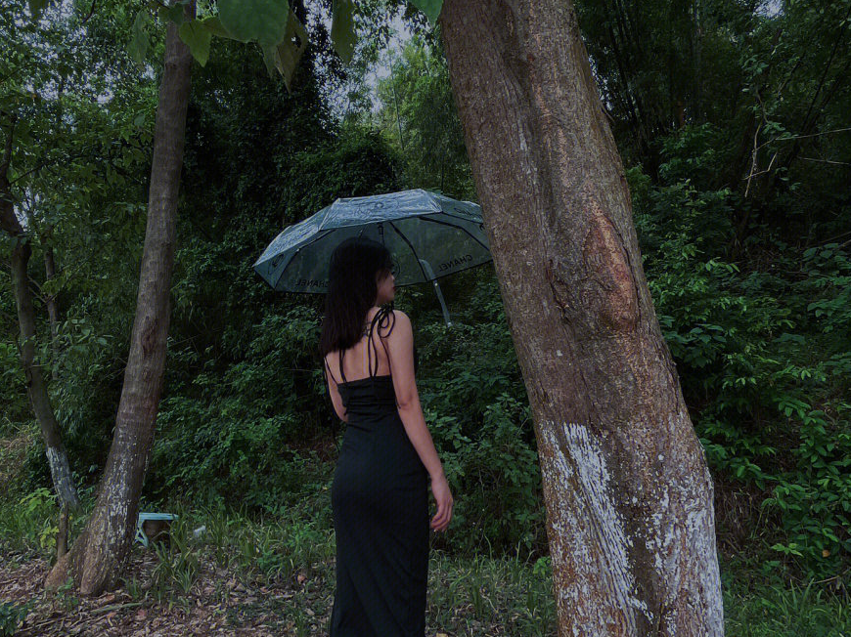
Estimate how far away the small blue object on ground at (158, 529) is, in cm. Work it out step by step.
Opposite edges: (137, 518), (176, 518)
Actual span ≈ 26.9 cm
Apparent span = 176 - 137 = 39 px
Focal length ≈ 640 px
Depth = focal length × actual span / apparent span = 640 × 26.9 / 39 = 441.4 cm
